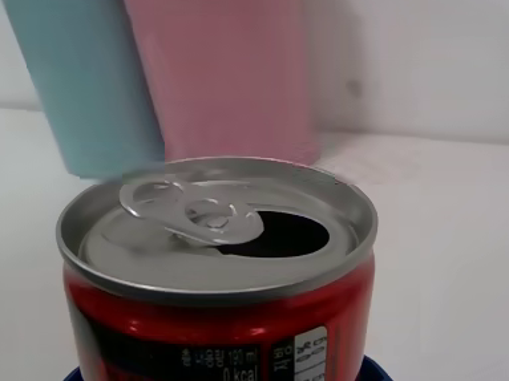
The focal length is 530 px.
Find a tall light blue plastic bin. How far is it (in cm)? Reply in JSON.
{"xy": [76, 35], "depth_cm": 49.8}
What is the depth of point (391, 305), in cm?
32.2
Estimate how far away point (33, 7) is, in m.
0.49
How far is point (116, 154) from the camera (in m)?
0.56
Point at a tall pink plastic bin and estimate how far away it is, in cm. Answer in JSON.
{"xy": [221, 44], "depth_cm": 41.9}
